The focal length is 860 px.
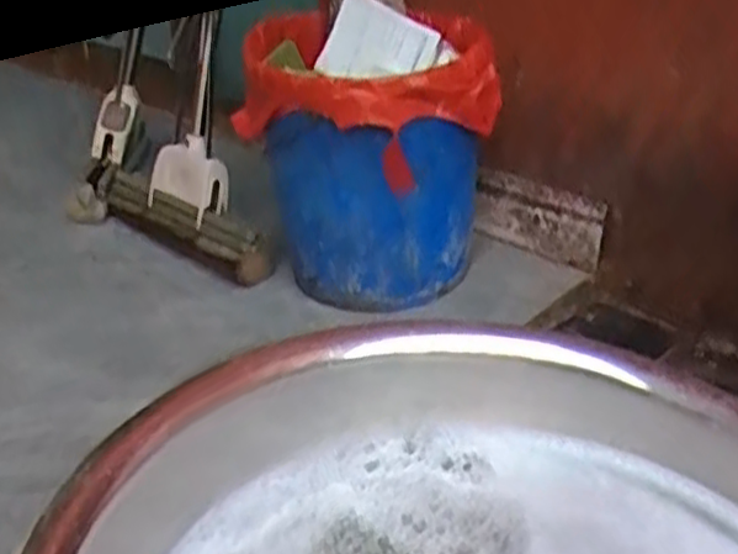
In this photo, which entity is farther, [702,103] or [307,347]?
[702,103]

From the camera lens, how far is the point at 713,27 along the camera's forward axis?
966 mm

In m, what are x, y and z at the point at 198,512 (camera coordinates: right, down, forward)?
(-0.138, 0.192, 0.704)

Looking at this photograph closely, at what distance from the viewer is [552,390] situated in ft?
2.569

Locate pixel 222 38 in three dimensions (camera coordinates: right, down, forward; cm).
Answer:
(-19.1, -31.0, 113.3)

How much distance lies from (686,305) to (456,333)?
0.545m

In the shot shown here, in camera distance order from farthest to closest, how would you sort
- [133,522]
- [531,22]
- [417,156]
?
[531,22] > [417,156] > [133,522]

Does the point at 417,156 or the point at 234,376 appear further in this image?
the point at 417,156

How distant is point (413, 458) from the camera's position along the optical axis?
0.770 m

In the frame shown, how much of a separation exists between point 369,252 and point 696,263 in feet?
1.448

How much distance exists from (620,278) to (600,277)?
3.3cm

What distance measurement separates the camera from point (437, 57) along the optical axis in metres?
1.014

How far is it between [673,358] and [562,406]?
0.435 meters

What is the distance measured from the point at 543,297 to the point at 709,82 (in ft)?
1.130

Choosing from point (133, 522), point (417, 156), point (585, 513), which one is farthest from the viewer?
point (417, 156)

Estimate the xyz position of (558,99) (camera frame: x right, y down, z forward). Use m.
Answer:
(0.262, -0.245, 1.182)

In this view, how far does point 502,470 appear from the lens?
762 millimetres

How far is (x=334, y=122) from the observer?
0.964 meters

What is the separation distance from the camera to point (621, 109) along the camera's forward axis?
1172 millimetres

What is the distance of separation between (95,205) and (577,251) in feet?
2.441

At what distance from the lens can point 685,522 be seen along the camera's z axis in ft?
2.299

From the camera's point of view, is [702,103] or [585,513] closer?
[585,513]

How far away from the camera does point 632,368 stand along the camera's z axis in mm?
754
